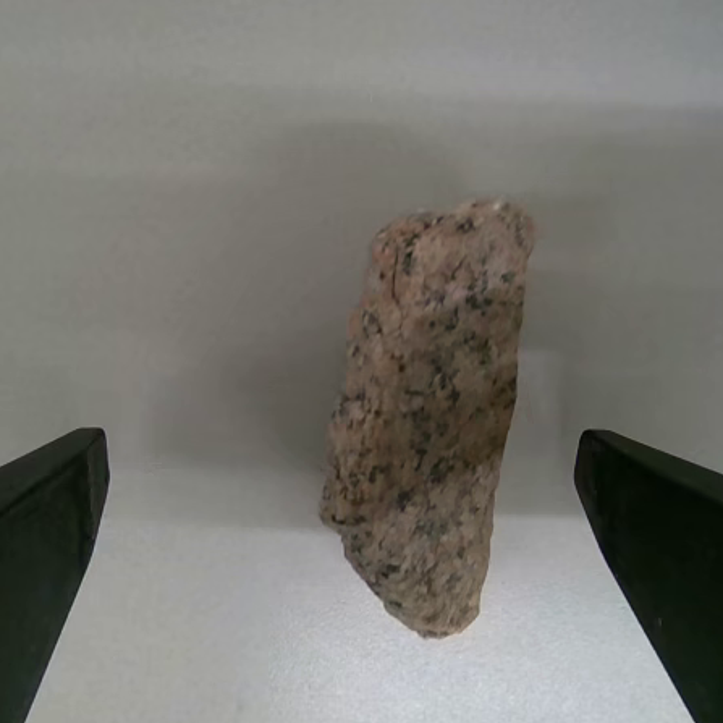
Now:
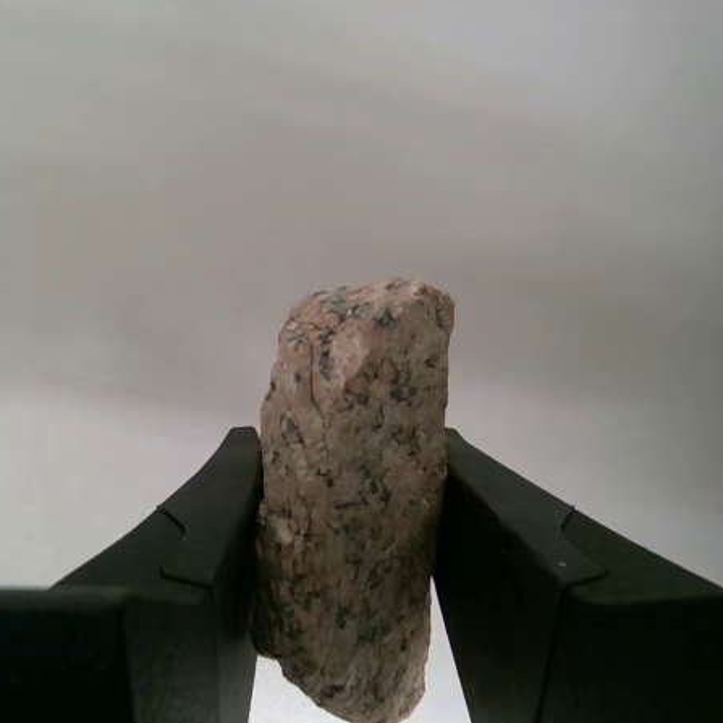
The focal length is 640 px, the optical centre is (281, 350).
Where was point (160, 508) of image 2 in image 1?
on the gripper
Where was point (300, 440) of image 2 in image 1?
moved
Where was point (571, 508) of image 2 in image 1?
on the gripper
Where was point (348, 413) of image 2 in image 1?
moved
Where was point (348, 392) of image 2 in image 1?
moved
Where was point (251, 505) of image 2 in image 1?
on the gripper
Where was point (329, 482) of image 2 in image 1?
moved
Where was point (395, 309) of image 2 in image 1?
moved
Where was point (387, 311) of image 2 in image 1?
moved
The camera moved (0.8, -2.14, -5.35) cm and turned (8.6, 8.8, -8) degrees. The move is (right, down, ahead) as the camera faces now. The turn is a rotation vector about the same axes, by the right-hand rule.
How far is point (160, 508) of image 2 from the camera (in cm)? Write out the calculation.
Match in image 1: it moves with the camera, so can't triangulate
Depth by eye ≈ 7.5 cm
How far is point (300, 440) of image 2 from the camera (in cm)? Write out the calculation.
Match in image 1: it moved, so can't triangulate
Depth by eye ≈ 7.4 cm
